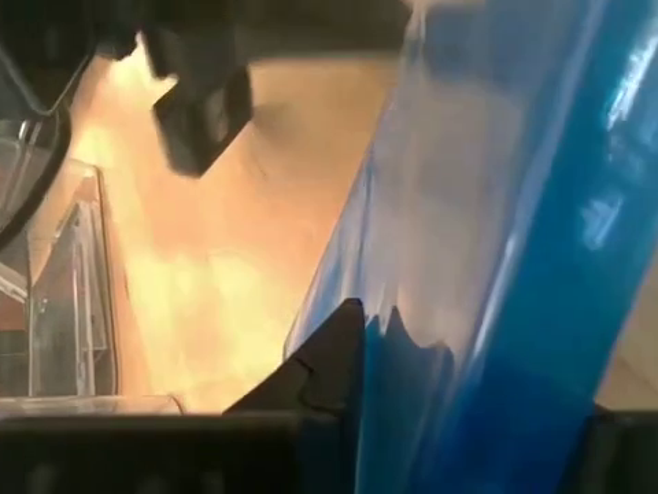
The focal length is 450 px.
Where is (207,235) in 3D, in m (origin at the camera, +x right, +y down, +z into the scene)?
(-0.069, -0.007, 0.258)

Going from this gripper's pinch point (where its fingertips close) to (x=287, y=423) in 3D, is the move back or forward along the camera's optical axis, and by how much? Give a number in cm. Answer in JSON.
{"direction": "back", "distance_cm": 7.2}

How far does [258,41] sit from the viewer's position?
165mm

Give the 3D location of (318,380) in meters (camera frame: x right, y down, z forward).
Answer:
(-0.001, 0.020, 0.066)

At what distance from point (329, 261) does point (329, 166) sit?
1.62 inches

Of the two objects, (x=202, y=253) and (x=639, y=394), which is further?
(x=202, y=253)

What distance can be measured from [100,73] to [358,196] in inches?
15.09

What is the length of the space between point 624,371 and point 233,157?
0.20 m

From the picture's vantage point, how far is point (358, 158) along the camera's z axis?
0.18m

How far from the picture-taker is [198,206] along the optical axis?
0.27m

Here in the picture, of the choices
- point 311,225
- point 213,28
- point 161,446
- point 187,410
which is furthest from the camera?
point 187,410

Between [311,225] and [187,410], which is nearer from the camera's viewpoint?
[311,225]

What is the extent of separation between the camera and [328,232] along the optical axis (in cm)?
18.5

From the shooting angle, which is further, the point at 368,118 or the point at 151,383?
the point at 151,383

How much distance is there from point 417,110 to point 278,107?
0.307ft

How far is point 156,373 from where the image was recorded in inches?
11.42

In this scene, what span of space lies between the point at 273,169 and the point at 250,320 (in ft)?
0.24

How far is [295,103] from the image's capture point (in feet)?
0.69

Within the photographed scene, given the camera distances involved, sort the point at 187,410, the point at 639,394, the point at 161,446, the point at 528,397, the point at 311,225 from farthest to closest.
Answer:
the point at 187,410
the point at 311,225
the point at 639,394
the point at 528,397
the point at 161,446

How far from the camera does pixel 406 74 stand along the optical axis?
15.5cm

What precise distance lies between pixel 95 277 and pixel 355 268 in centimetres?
30.2

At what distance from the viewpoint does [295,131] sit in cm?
20.8

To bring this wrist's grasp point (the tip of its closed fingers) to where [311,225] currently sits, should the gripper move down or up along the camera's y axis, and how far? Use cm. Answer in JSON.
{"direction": "up", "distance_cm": 2.8}

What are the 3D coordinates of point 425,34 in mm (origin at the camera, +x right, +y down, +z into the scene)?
(33, -72, 149)

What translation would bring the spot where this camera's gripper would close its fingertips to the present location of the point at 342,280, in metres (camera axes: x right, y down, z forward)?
(-0.012, -0.006, 0.058)

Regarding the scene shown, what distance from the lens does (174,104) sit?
19.2cm

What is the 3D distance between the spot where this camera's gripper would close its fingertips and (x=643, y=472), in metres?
0.07
